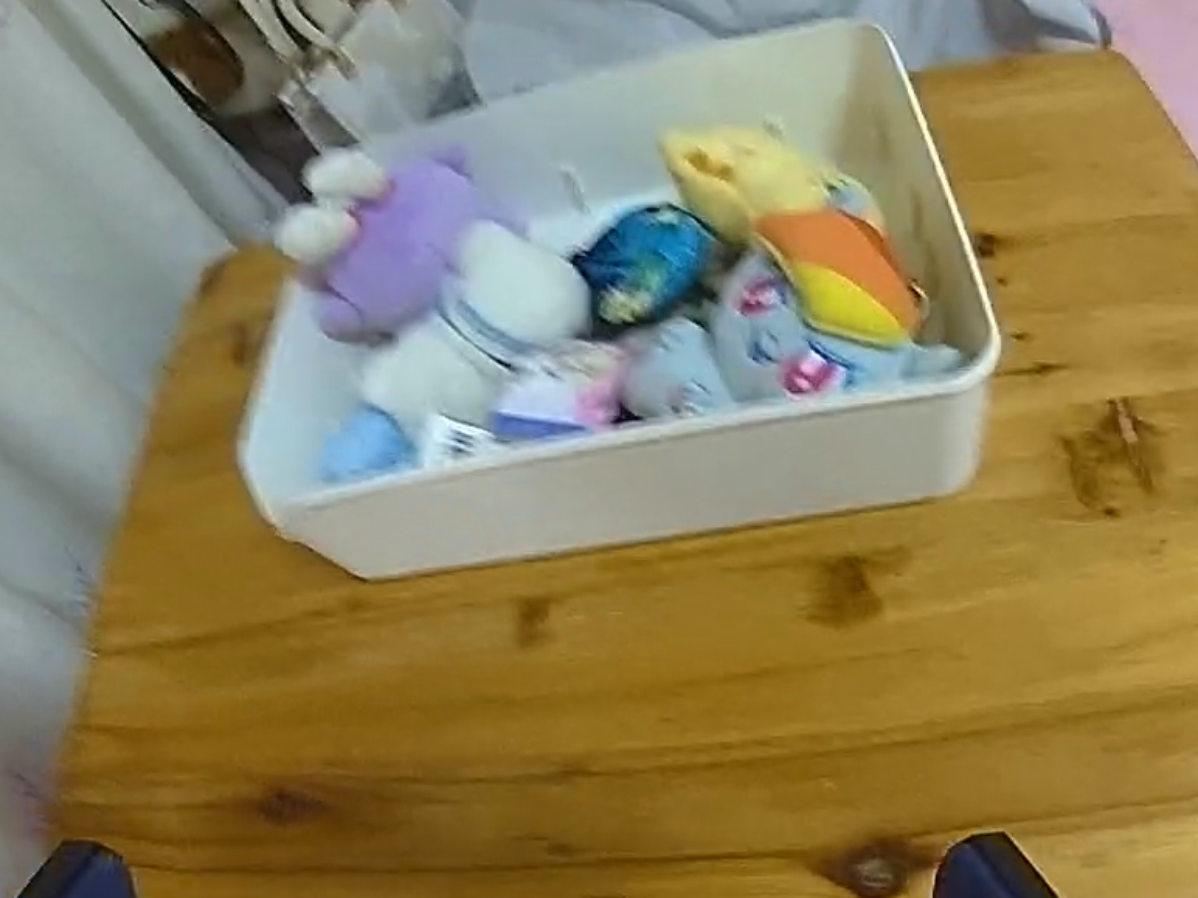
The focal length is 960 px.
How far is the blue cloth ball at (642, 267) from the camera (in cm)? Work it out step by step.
Physical span ≈ 6.8 cm
Opposite edges: (587, 288), (721, 237)
Apparent span = √((721 − 587)² + (288 − 237)²) = 143 px
Depth = focal length × physical span / apparent span = 960 × 6.8 / 143 = 45.7 cm
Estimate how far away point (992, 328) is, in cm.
28.9
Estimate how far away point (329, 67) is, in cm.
77.2
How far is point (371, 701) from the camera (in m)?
0.412
